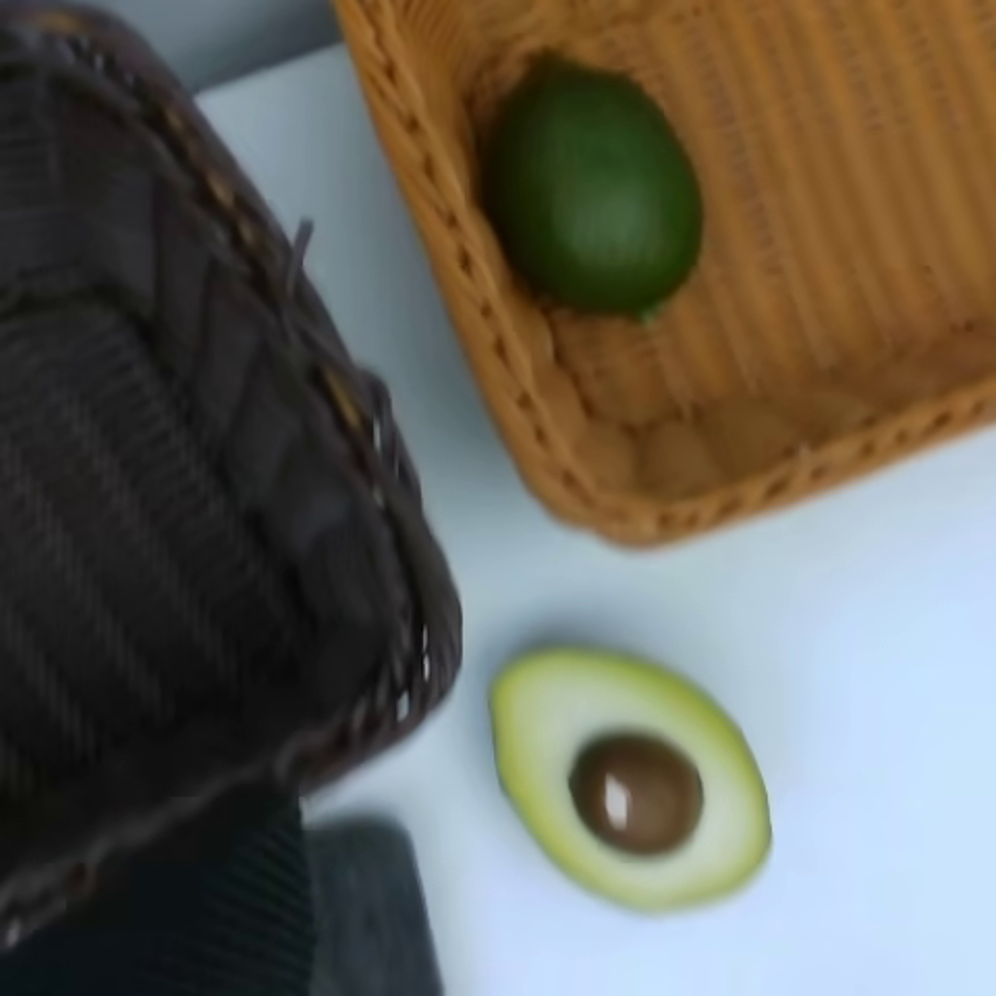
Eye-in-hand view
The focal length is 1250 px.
Input: What does the halved avocado at (631, 777) measure across?
(A) 6.5cm
(B) 2.3cm
(C) 3.8cm
(D) 11.1cm
Output: A
Input: Looking at the picture, what's the actual width of the green avocado at (594, 189)?
(A) 6.8cm
(B) 12.3cm
(C) 22.4cm
Output: A
Input: How much distance separates the camera from the halved avocado at (631, 777)?
(A) 70.5cm
(B) 35.4cm
Output: B
